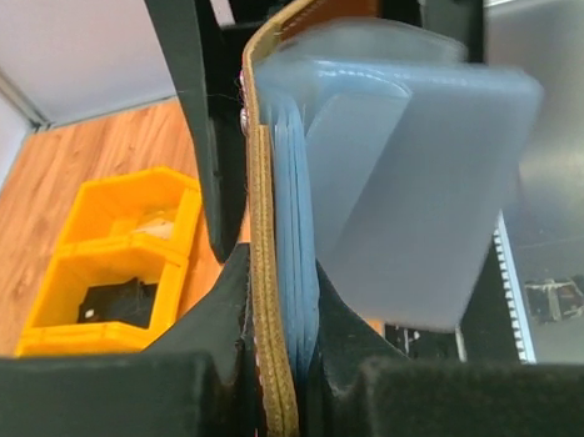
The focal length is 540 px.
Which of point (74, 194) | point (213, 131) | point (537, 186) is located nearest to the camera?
point (213, 131)

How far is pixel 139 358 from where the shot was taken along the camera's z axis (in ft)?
0.112

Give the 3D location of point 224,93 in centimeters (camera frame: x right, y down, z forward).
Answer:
(-2.4, -4.4, 18.7)

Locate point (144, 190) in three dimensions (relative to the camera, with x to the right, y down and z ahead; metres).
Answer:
(-0.211, -0.041, 0.771)

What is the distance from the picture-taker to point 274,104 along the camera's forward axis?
109mm

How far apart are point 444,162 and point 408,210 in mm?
15

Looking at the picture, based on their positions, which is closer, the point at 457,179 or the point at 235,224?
the point at 457,179

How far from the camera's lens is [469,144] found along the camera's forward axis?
12.4cm

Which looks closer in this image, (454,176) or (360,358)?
(360,358)

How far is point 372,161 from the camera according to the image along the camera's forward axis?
0.406ft

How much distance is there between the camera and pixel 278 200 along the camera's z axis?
0.314ft

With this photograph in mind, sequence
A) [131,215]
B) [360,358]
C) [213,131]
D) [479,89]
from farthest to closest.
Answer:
[131,215], [213,131], [479,89], [360,358]

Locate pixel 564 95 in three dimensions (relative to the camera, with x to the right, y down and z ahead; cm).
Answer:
(34.4, -15.6, 67.5)

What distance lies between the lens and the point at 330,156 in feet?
0.400

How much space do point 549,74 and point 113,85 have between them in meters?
0.779

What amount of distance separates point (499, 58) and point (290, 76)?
0.726m

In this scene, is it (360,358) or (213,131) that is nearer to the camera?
(360,358)

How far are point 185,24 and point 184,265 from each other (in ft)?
1.760

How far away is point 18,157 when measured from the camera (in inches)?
40.80

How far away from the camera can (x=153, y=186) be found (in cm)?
76.3

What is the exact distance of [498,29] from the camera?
0.784 m

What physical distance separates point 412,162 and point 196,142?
81 mm

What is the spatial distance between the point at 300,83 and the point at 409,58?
0.094 feet
